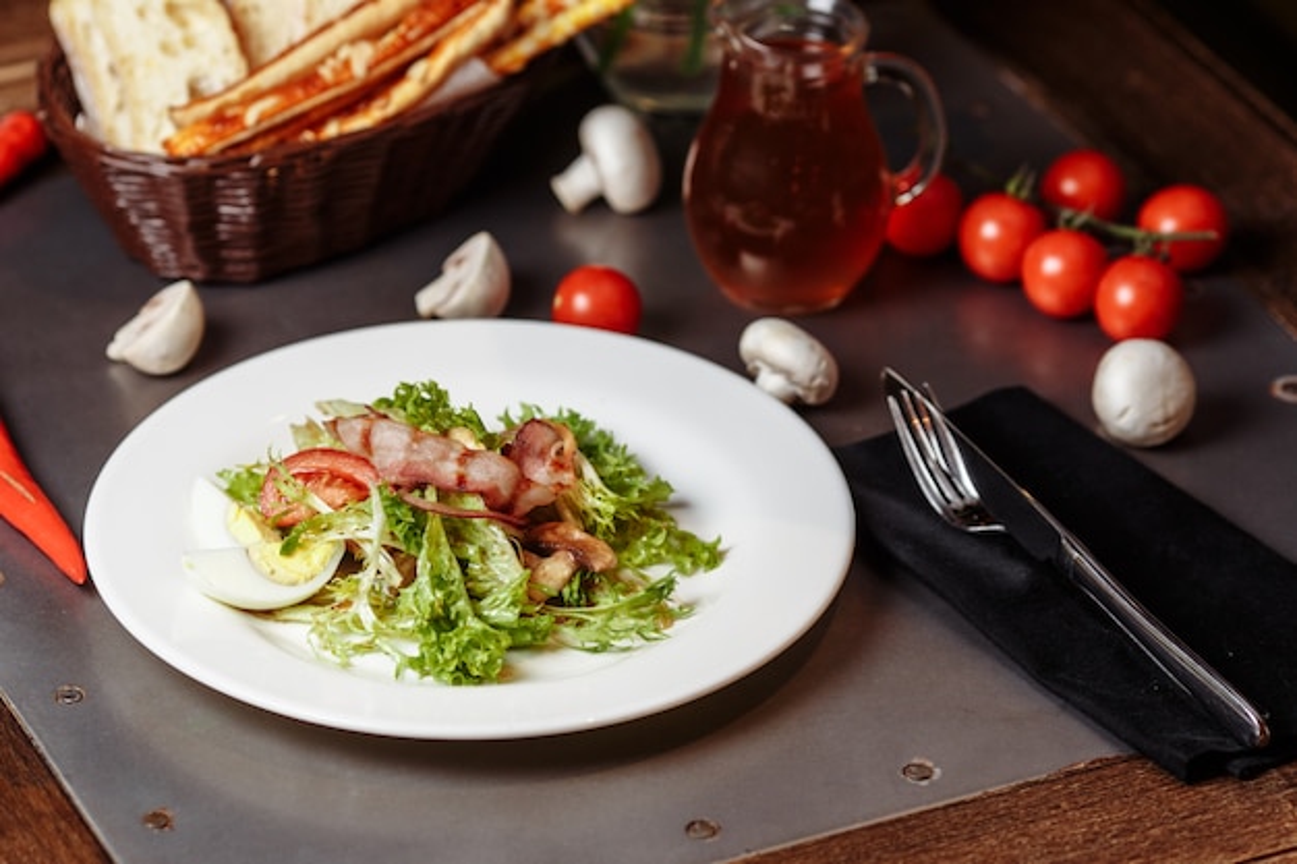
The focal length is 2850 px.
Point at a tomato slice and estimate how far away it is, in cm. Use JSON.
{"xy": [318, 481], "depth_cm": 100.7}
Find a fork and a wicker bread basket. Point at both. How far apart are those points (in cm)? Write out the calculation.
Fork: at (1082, 566), depth ≈ 99.4 cm
Wicker bread basket: at (276, 185), depth ≈ 118.5 cm
Difference in the image plane ≈ 34.1 cm
Depth difference = 118.5 − 99.4 = 19.1 cm
Total distance = √(difference in the image plane² + depth difference²) = √(34.1² + 19.1²) = 39.1 cm
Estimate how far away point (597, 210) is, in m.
1.308
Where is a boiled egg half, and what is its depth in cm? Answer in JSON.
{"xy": [251, 556], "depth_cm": 99.4}
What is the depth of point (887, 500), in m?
1.062
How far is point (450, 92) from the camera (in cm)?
123.3
